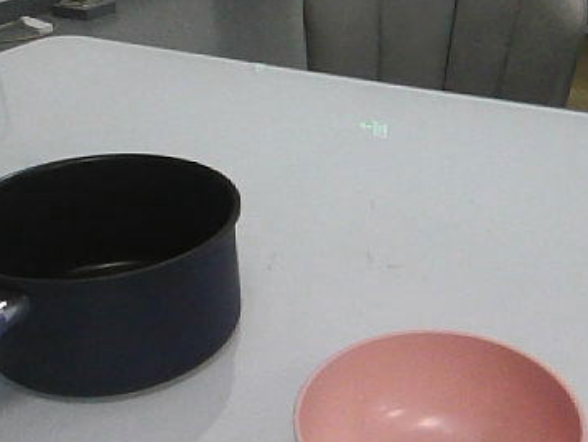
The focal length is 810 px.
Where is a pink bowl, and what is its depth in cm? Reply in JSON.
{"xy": [415, 390], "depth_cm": 43.8}
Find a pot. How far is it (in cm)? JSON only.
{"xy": [96, 261], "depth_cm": 58.0}
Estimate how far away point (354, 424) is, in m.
0.425
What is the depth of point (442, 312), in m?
0.550
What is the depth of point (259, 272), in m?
0.591
